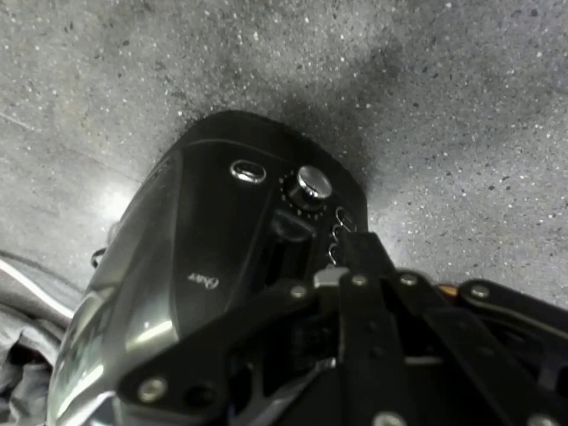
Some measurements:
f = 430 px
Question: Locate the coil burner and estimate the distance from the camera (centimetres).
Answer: I don't see a coil burner.

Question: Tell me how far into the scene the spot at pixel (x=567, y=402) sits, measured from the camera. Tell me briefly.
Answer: About 7.4 cm from the camera.

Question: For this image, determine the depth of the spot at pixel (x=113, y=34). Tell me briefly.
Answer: Close to 27.0 cm.

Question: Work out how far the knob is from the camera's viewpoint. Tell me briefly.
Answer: The knob sits about 27.5 cm away.

